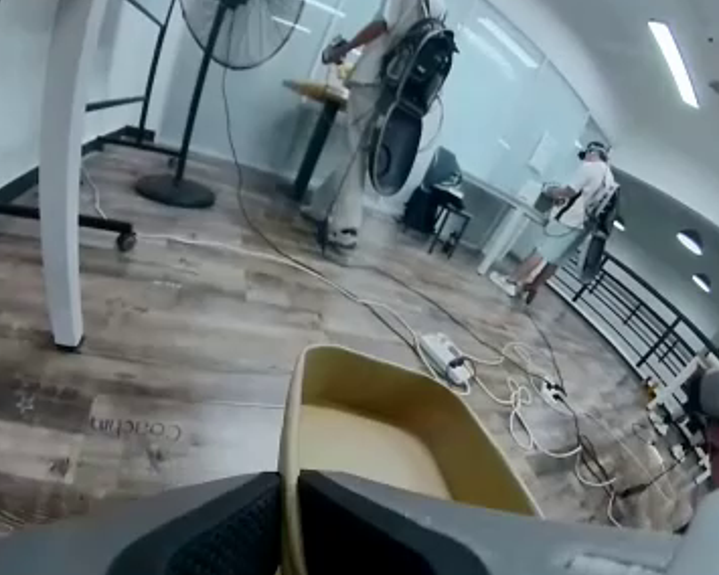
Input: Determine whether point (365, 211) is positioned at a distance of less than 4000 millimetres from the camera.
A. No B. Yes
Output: B
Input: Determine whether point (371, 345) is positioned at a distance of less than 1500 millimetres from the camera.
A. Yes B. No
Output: A
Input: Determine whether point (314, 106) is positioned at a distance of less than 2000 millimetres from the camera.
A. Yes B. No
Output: B
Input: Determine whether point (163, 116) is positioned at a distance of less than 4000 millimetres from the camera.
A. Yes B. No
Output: A
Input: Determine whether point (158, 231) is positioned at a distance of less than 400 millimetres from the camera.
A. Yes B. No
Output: B
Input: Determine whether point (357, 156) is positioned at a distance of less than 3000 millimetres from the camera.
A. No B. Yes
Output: B
